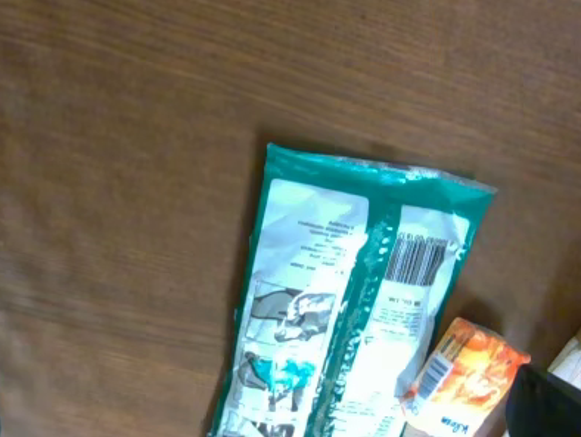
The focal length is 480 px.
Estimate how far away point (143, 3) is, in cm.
26.4
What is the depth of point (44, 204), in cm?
28.9
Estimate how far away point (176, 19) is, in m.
0.266
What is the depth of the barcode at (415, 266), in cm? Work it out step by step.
True size ≈ 2.9 cm
Endpoints: (412, 283), (421, 237)
Apparent size = sqrt((421 - 412)^2 + (283 - 237)^2) = 47 px
Depth = focal length * true size / apparent size = 480 * 2.9 / 47 = 29.6 cm
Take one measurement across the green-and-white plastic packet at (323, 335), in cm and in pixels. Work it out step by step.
True size ≈ 12.7 cm
Endpoints: (235, 316), (424, 357)
Apparent size = sqrt((424 - 235)^2 + (357 - 316)^2) = 193 px
